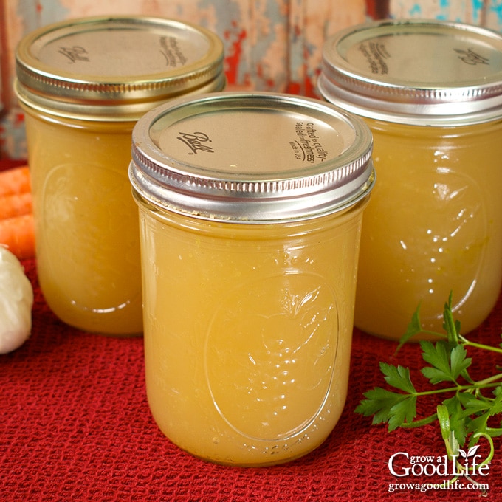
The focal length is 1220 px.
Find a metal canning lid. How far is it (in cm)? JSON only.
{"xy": [251, 156], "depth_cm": 45.4}
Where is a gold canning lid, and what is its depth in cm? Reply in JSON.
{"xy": [115, 65], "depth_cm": 53.5}
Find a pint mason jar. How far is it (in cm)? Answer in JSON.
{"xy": [250, 269], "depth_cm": 44.7}
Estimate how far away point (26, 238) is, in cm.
63.7
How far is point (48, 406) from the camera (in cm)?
52.1
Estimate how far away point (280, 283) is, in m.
0.45
